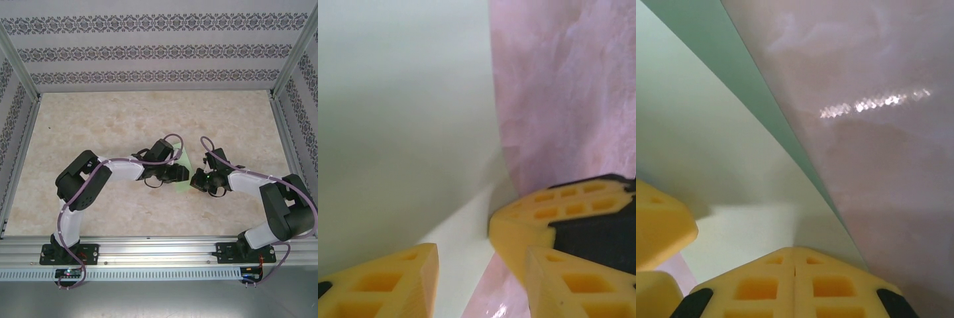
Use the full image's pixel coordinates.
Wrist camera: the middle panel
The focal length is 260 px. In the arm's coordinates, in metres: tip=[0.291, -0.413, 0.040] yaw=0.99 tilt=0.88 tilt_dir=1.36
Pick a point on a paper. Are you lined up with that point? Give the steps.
Paper: at (378, 119)
Where the gripper would land, going straight down: (441, 237)
Error right in the picture ≈ -0.025 m
Error up in the picture ≈ 0.048 m
Picture right, in the arm's axes = (cos(yaw), sin(yaw)) = (cos(0.99), sin(0.99)) = (0.549, 0.836)
Picture up, in the arm's axes = (-sin(yaw), cos(yaw)) = (-0.836, 0.549)
Move = error right × picture right + error up × picture up = -0.025 × (0.549, 0.836) + 0.048 × (-0.836, 0.549) = (-0.054, 0.005) m
Target = tip + move = (0.291, -0.413) + (-0.054, 0.005) = (0.237, -0.408) m
Distance to move = √((-0.054)² + 0.005²) = 0.054 m
Lined up (within 0.02 m)? 0.054 ≥ 0.02, so no
